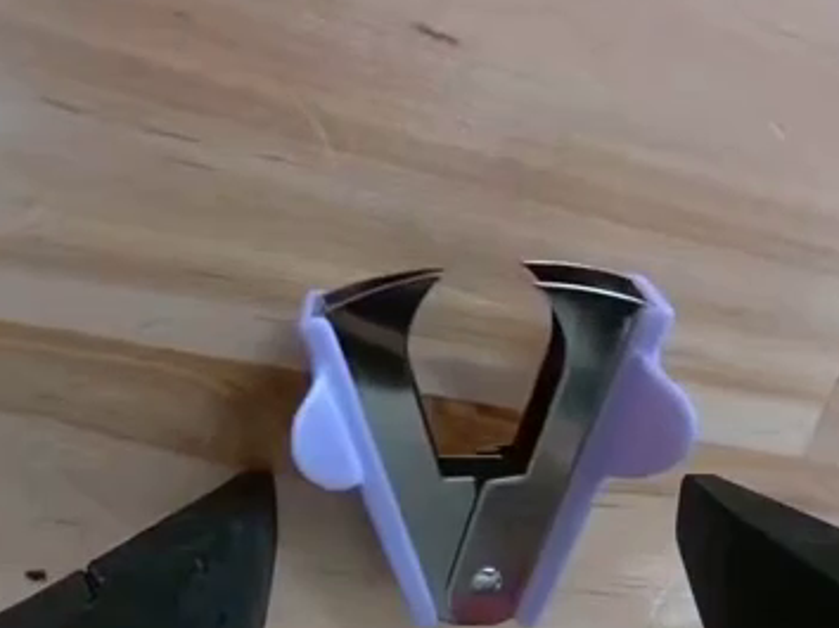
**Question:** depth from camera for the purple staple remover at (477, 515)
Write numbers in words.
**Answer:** ten centimetres

